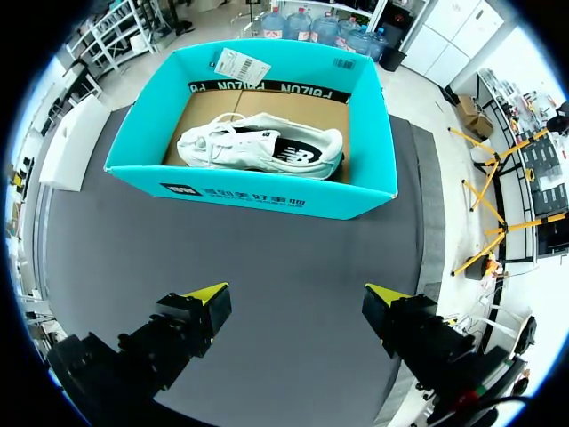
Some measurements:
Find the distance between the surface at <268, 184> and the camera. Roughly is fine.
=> 19 cm
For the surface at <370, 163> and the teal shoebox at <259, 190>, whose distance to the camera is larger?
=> the surface at <370, 163>
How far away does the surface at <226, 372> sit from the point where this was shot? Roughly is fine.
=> 26 cm
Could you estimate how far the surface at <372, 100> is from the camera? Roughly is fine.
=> 24 cm
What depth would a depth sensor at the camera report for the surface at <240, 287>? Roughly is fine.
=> 30 cm
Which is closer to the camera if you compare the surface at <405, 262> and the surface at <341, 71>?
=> the surface at <341, 71>
